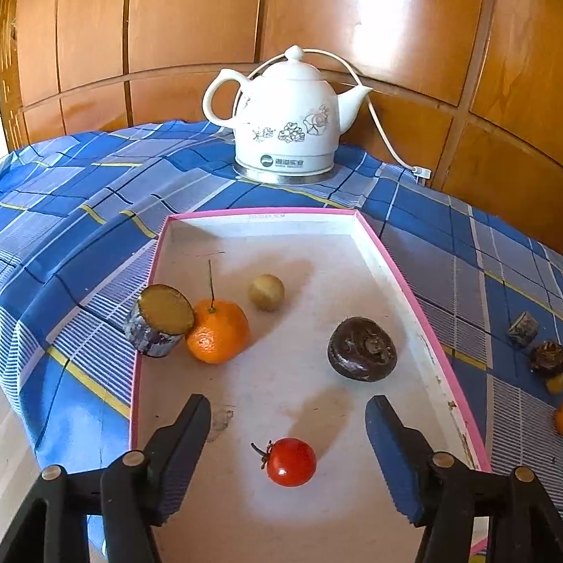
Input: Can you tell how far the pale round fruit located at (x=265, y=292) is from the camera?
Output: 20.9 centimetres
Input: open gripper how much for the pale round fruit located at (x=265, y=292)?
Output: 2.6 centimetres
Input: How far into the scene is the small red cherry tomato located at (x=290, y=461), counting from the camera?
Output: 13.3 centimetres
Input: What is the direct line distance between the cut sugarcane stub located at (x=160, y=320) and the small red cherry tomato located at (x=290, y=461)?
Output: 9.9 centimetres
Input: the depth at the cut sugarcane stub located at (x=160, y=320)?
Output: 15.0 centimetres
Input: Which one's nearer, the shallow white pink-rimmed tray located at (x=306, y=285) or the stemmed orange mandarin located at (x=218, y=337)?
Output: the stemmed orange mandarin
